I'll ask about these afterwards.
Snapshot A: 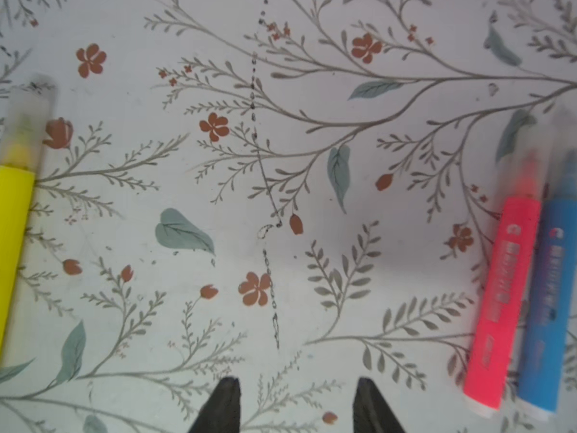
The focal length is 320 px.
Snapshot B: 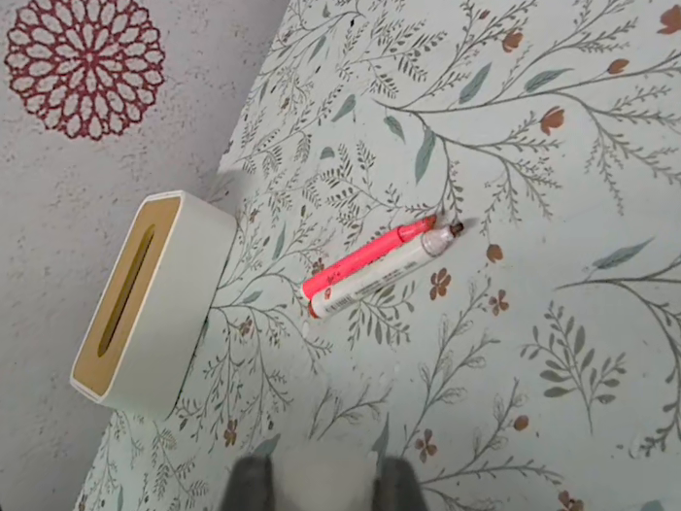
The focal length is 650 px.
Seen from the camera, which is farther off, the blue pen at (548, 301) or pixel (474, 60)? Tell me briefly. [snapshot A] pixel (474, 60)
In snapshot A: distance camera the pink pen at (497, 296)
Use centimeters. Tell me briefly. 14.8 cm, roughly.
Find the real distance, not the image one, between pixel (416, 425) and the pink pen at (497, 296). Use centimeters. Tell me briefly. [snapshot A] Roughly 7.1 cm in a straight line.
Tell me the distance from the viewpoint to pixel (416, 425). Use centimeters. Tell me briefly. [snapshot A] Somewhere near 15.7 cm.
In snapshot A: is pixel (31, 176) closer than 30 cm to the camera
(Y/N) Y
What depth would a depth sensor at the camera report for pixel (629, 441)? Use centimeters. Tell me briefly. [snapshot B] 26.8 cm from the camera.
